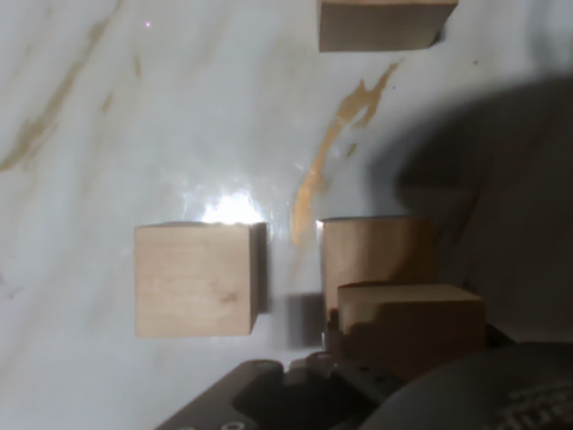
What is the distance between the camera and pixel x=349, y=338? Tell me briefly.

Measured from the camera, pixel x=349, y=338 is 17.6 cm away.

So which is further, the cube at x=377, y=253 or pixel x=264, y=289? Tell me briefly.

Ranking the cube at x=377, y=253 and pixel x=264, y=289 by depth, the farther comes out as pixel x=264, y=289.

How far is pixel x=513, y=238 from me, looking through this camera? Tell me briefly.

Relative to the camera, pixel x=513, y=238 sits at a depth of 28.3 cm.

